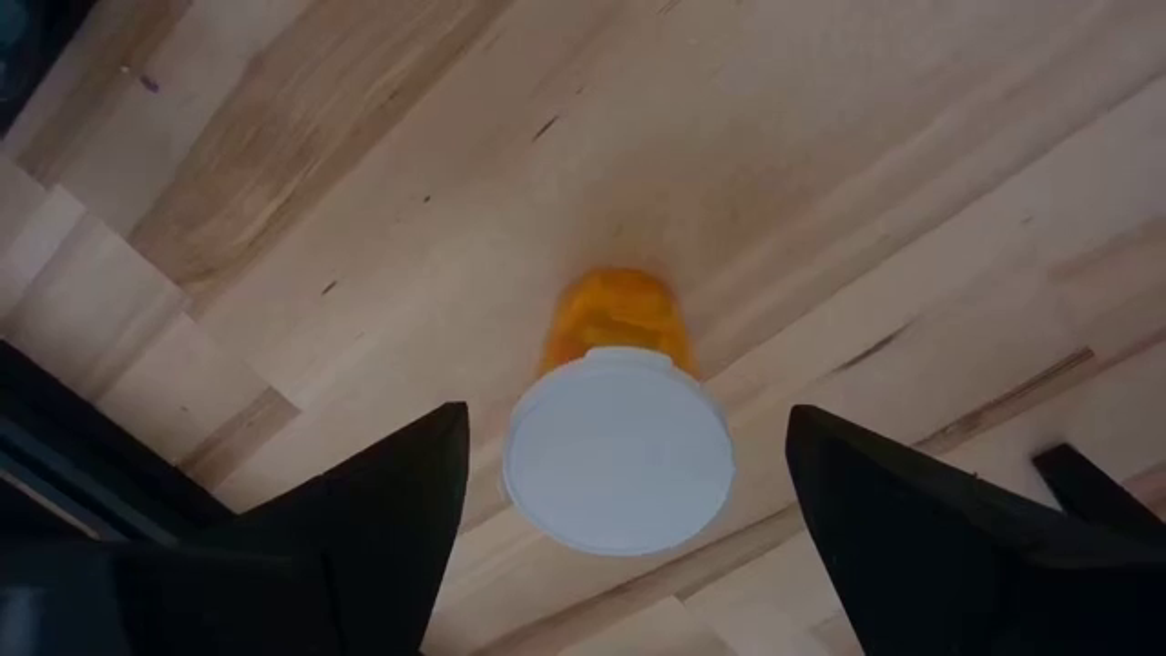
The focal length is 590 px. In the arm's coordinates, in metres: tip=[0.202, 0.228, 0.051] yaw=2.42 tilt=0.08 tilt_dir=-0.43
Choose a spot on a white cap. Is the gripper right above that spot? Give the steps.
White cap: at (616, 467)
Where the gripper would land: (641, 436)
Error right in the image ≈ -0.005 m
Error up in the image ≈ -0.005 m
Image right, in the arm's axes = (cos(yaw), sin(yaw)) = (cos(2.42), sin(2.42)) = (-0.751, 0.661)
Image up, in the arm's axes = (-sin(yaw), cos(yaw)) = (-0.661, -0.751)
Move = error right × image right + error up × image up = -0.005 × (-0.751, 0.661) + (-0.005) × (-0.661, -0.751) = (0.007, 0.000) m
New position = tip + move = (0.202, 0.228) + (0.007, 0.000) = (0.209, 0.228) m
Length of the move = √(0.007² + 0.000²) = 0.007 m
Lined up (within 0.02 m)? 0.007 < 0.02, so yes
